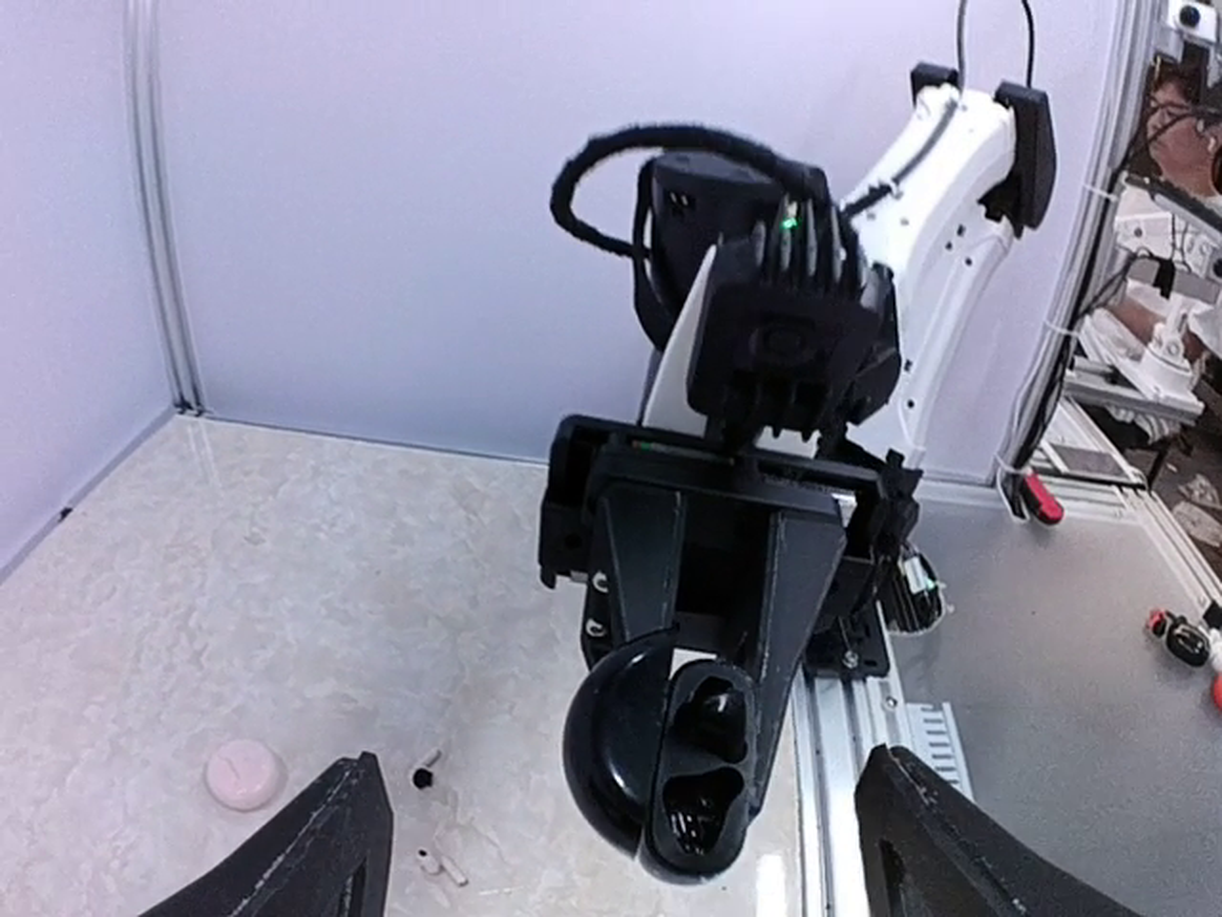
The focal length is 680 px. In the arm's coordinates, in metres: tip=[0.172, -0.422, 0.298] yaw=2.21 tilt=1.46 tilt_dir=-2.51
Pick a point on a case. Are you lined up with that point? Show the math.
Case: at (667, 765)
Spot straight below the gripper: (614, 838)
Offset right in the image ≈ 0.010 m
Offset up in the image ≈ 0.019 m
Image right, in the arm's axes = (cos(yaw), sin(yaw)) = (cos(2.21), sin(2.21)) = (-0.597, 0.803)
Image up, in the arm's axes = (-sin(yaw), cos(yaw)) = (-0.803, -0.597)
Move = offset right × image right + offset up × image up = 0.010 × (-0.597, 0.803) + 0.019 × (-0.803, -0.597) = (-0.021, -0.003) m
Target = tip + move = (0.172, -0.422) + (-0.021, -0.003) = (0.151, -0.425) m
Length of the move = √((-0.021)² + (-0.003)²) = 0.021 m
Lined up (within 0.02 m)? 0.021 ≥ 0.02, so no
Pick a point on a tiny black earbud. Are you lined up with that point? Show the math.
Tiny black earbud: at (424, 768)
Spot straight below the gripper: (614, 838)
Offset right in the image ≈ -0.099 m
Offset up in the image ≈ 0.168 m
Image right, in the arm's axes = (cos(yaw), sin(yaw)) = (cos(2.21), sin(2.21)) = (-0.597, 0.803)
Image up, in the arm's axes = (-sin(yaw), cos(yaw)) = (-0.803, -0.597)
Move = offset right × image right + offset up × image up = -0.099 × (-0.597, 0.803) + 0.168 × (-0.803, -0.597) = (-0.076, -0.180) m
Target = tip + move = (0.172, -0.422) + (-0.076, -0.180) = (0.096, -0.602) m
Length of the move = √((-0.076)² + (-0.180)²) = 0.195 m
Lined up (within 0.02 m)? 0.195 ≥ 0.02, so no
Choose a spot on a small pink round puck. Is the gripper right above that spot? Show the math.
Small pink round puck: at (245, 772)
Spot straight below the gripper: (614, 838)
Offset right in the image ≈ -0.214 m
Offset up in the image ≈ 0.140 m
Image right, in the arm's axes = (cos(yaw), sin(yaw)) = (cos(2.21), sin(2.21)) = (-0.597, 0.803)
Image up, in the arm's axes = (-sin(yaw), cos(yaw)) = (-0.803, -0.597)
Move = offset right × image right + offset up × image up = -0.214 × (-0.597, 0.803) + 0.140 × (-0.803, -0.597) = (0.015, -0.255) m
Target = tip + move = (0.172, -0.422) + (0.015, -0.255) = (0.187, -0.677) m
Length of the move = √(0.015² + (-0.255)²) = 0.255 m
Lined up (within 0.02 m)? 0.255 ≥ 0.02, so no
